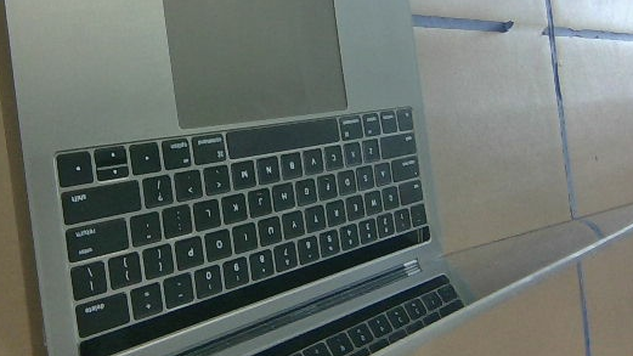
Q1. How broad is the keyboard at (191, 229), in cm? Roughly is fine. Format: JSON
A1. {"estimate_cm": 11}

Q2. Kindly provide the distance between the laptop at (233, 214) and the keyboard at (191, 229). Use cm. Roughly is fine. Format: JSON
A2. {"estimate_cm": 3}

